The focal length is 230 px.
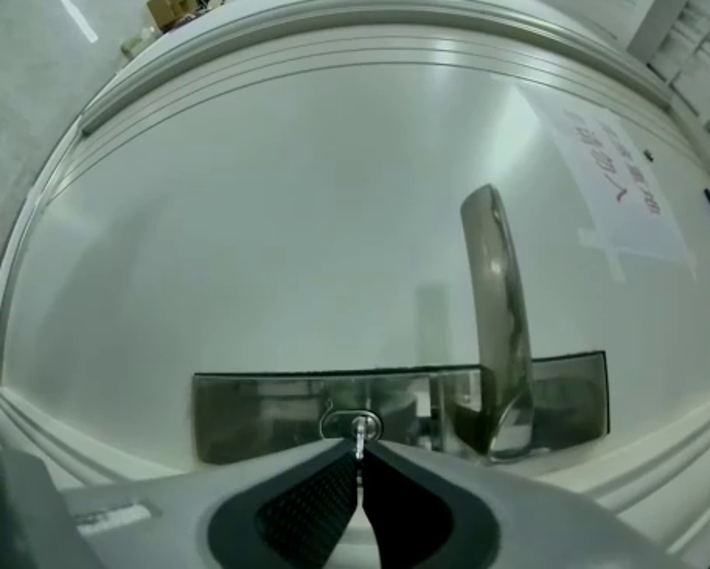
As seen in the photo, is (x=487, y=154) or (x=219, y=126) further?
(x=219, y=126)

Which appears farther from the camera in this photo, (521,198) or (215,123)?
(215,123)

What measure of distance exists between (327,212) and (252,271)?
0.250 ft

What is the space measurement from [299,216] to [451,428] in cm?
19.3

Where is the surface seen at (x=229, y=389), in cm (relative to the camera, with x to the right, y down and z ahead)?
(-8.9, 7.1, 14.1)

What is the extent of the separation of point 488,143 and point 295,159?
195 millimetres

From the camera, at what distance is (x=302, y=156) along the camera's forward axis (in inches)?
8.67

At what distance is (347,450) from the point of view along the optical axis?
0.086m

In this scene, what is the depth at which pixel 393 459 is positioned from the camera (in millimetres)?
76

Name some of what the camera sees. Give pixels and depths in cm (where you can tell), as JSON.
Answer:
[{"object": "door handle", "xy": [493, 313], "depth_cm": 9.4}, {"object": "metal lock plate", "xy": [252, 414], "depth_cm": 13.3}, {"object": "keyhole", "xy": [358, 425]}]

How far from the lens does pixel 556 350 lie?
0.132 m

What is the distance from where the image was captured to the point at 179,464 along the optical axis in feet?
0.404

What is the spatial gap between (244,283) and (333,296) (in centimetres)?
7.2

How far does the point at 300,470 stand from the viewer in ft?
0.219

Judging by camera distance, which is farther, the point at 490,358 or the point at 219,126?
the point at 219,126

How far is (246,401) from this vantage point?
13.7cm

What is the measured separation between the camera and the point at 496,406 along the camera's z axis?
83 mm

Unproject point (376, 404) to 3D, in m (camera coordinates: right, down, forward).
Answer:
(0.013, 0.074, 0.132)
